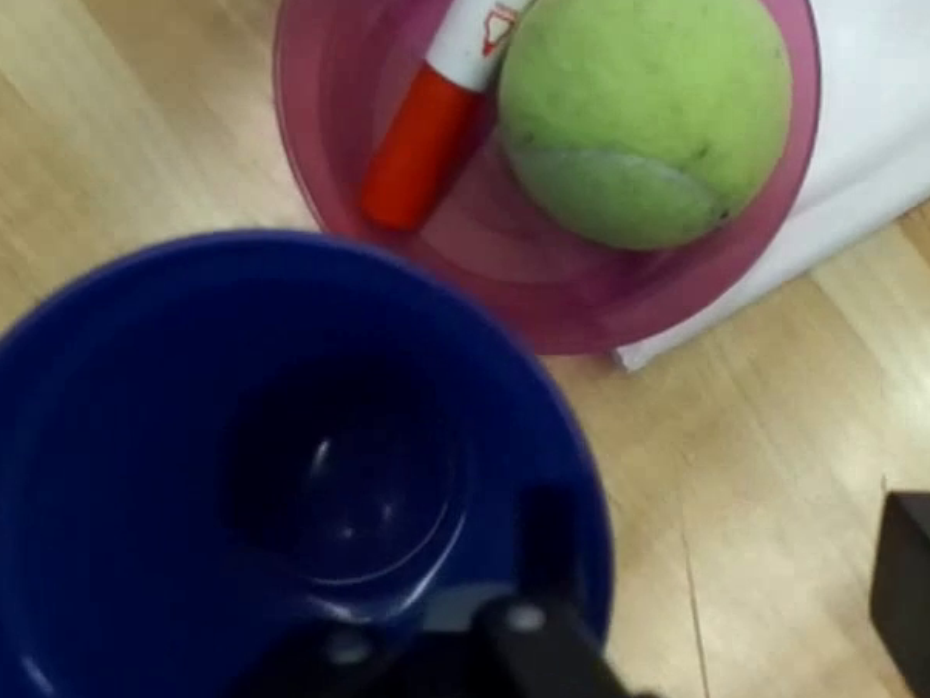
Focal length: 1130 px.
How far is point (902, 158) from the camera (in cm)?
29.6
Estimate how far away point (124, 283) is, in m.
0.158
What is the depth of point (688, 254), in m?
0.259
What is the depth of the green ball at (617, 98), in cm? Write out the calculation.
Physical size ≈ 6.2 cm
Edge pixels: (499, 98), (791, 98)
Size in the image = 791 - 499 = 292 px
Depth = focal length * physical size / size in the image = 1130 * 6.2 / 292 = 24.0 cm
